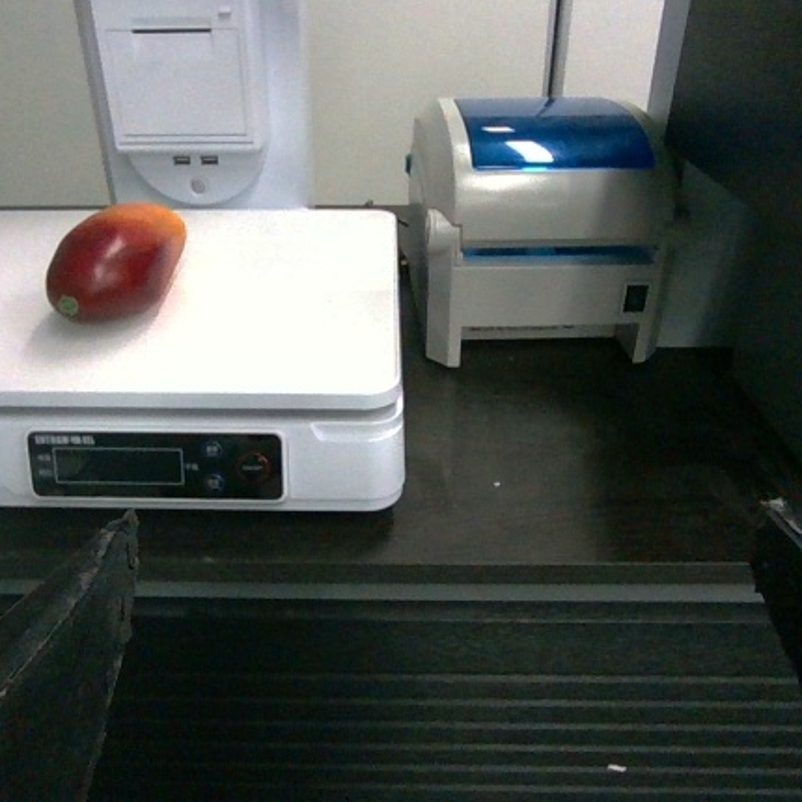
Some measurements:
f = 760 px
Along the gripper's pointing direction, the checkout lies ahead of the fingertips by 202 millimetres.
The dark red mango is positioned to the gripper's left.
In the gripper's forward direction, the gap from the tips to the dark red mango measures 302 millimetres.
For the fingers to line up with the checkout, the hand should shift 64 millimetres to the right.
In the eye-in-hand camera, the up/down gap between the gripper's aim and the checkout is 309 millimetres down.
